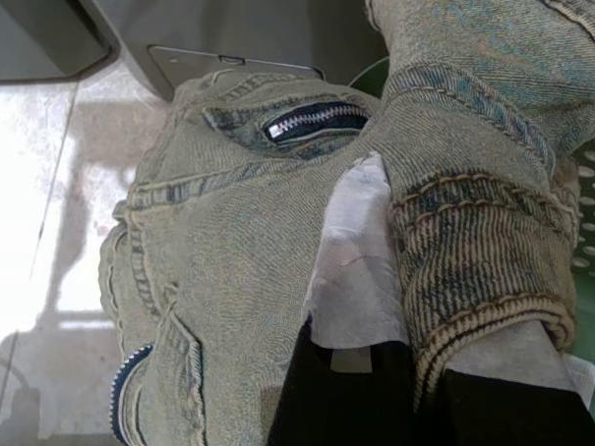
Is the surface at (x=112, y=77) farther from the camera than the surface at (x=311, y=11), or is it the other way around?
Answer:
The surface at (x=112, y=77).
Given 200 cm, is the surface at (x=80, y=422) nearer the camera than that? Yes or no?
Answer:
Yes.
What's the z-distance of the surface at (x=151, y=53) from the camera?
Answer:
59.0 cm.
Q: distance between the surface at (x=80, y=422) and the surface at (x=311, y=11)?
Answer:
44.5 cm.
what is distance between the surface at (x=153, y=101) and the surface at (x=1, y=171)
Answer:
18.0 cm.
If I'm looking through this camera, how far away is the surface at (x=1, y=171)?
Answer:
72.0 cm.
